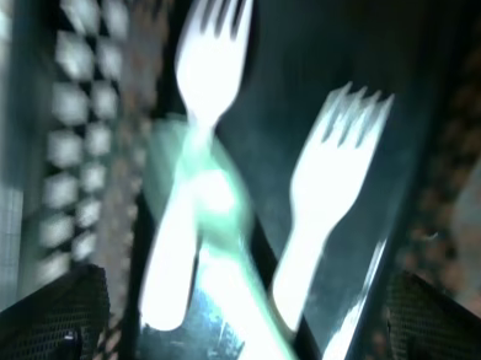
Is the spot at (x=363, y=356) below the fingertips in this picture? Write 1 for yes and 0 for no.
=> 1.
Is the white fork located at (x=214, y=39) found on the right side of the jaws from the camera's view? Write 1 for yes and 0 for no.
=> 0
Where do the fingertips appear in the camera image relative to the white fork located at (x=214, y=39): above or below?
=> Below.
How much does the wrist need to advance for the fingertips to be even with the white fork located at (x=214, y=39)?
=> 3 inches.
